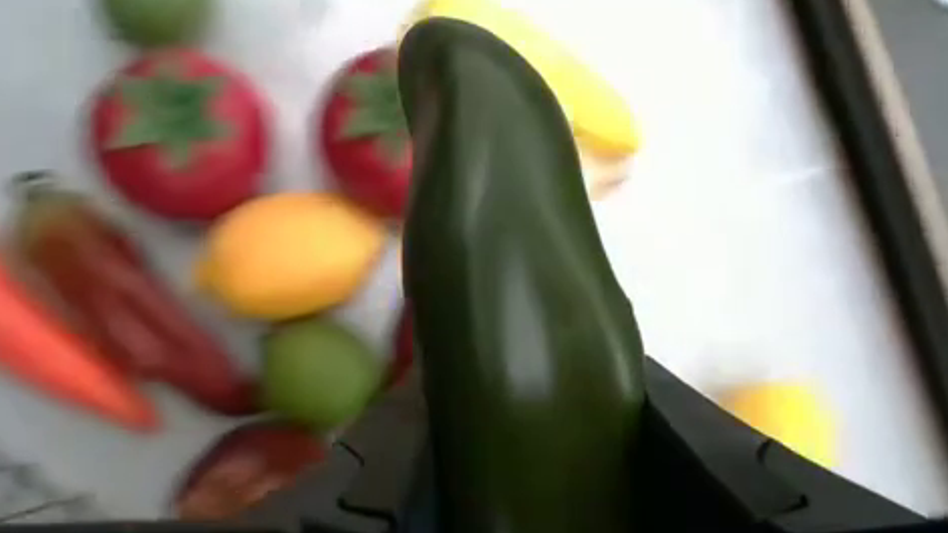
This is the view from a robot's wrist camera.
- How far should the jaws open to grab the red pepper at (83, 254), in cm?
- 3.8 cm
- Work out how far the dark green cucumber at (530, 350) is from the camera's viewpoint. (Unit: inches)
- 3.2 in
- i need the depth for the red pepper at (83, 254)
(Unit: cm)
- 26.5 cm
